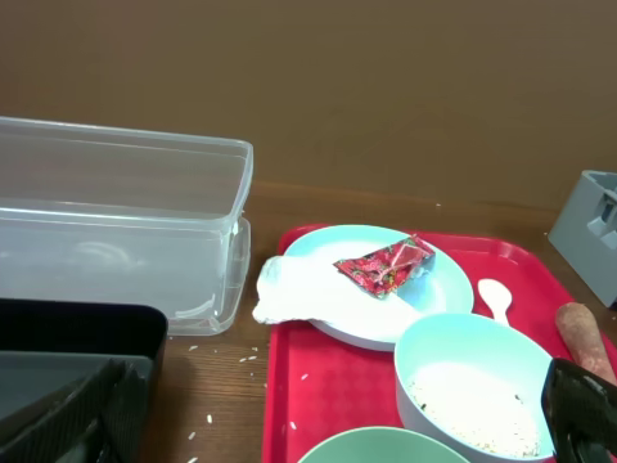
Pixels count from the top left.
Which of the point at (26, 416) and the point at (372, 152) is at the front, depth-wise?

the point at (26, 416)

Which has the lower depth value, the point at (381, 389) or the point at (501, 203)?

the point at (381, 389)

camera to the point at (427, 265) distance pls

426 mm

Estimate the camera's range to the point at (456, 304).

383 mm

Let me check the distance from the point at (315, 337) to the point at (372, 152).

336 mm

How far away does the point at (315, 337) sit from the point where this was shot?

344 mm

What's the spatial distance between the point at (381, 389) and the point at (501, 203)?

447 mm

